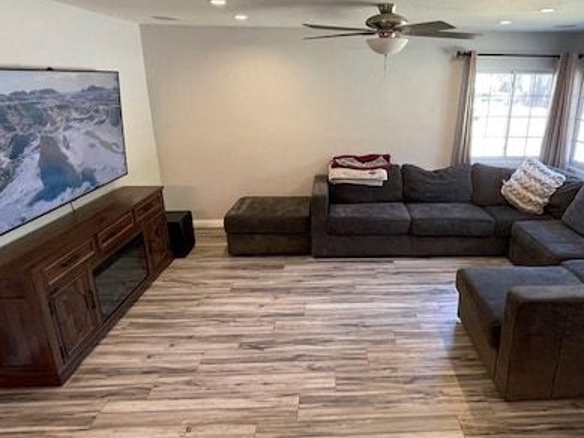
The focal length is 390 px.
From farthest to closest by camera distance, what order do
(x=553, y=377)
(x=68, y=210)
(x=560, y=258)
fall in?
(x=68, y=210) → (x=560, y=258) → (x=553, y=377)

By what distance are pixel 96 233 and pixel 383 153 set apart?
10.4ft

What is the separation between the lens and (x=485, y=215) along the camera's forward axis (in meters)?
3.82

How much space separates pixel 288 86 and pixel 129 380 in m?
3.33

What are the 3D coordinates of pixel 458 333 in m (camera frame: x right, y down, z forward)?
(1.25, 0.85, 2.74)

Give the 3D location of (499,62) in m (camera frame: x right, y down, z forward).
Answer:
(2.51, -1.90, 4.22)

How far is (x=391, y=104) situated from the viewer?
178 inches

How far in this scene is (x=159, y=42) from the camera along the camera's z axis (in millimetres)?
4519

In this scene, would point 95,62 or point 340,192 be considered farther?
point 340,192

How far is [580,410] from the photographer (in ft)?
6.62

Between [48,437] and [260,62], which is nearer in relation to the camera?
[48,437]

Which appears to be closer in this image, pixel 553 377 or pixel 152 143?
pixel 553 377

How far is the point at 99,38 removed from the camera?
374 cm

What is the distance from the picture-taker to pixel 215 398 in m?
2.45

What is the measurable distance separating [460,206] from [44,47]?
390 centimetres

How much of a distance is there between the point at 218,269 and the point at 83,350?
1.38 metres

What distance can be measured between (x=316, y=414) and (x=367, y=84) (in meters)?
3.60

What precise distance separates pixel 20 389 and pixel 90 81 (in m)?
2.15

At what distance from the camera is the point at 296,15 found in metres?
3.31

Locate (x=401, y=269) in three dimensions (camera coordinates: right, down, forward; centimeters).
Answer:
(111, 49, 375)

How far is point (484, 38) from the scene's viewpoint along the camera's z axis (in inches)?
163

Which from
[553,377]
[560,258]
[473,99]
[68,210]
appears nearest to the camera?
[553,377]

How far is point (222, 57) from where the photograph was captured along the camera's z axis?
4525 millimetres
